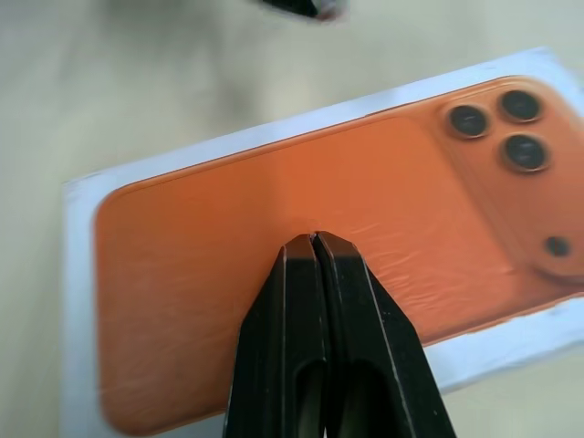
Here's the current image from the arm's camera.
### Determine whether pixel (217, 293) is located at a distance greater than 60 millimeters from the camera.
yes

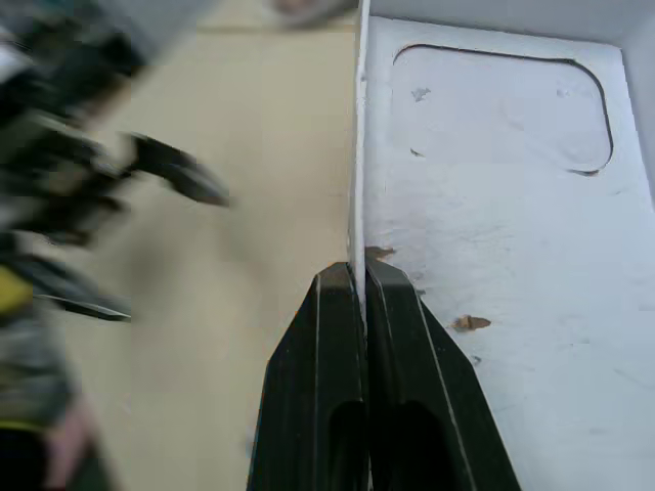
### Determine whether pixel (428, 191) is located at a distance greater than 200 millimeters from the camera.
no

